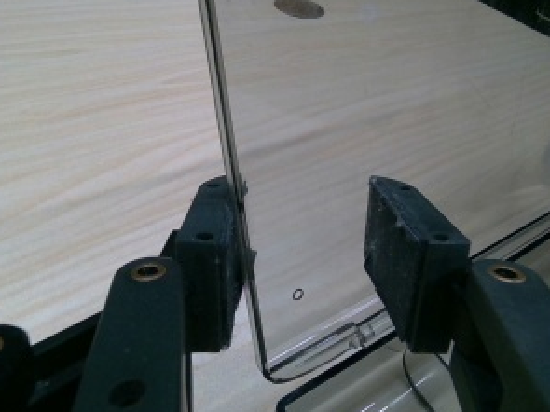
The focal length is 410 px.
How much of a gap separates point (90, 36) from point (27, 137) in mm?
118

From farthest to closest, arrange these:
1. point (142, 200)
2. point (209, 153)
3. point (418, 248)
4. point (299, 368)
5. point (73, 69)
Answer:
point (73, 69)
point (209, 153)
point (142, 200)
point (299, 368)
point (418, 248)

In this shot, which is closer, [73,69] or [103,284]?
[103,284]

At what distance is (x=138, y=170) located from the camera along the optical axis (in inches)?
8.26

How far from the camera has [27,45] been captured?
27.4cm

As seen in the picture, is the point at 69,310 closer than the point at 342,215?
No

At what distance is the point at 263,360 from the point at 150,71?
0.756ft

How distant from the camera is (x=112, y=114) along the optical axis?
23.8 cm

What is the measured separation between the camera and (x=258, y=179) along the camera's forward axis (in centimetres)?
9.2

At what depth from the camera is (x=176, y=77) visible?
0.274 m

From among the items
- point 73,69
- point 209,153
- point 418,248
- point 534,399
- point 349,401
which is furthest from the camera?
point 73,69

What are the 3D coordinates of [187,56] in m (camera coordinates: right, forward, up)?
(-0.063, 0.295, 0.108)

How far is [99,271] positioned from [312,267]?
0.341 ft

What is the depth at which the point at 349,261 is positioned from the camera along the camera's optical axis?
0.110 m

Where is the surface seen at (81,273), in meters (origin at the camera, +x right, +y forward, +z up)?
(-0.080, 0.166, -0.028)

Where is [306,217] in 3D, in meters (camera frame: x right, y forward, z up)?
(0.008, 0.102, -0.003)

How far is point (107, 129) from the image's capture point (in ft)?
0.747

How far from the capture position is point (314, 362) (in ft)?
0.344

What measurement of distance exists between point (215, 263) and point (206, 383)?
0.092m

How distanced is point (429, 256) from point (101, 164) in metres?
0.183

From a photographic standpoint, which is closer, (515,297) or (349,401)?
(515,297)

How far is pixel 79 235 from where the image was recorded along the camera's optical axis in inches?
7.00
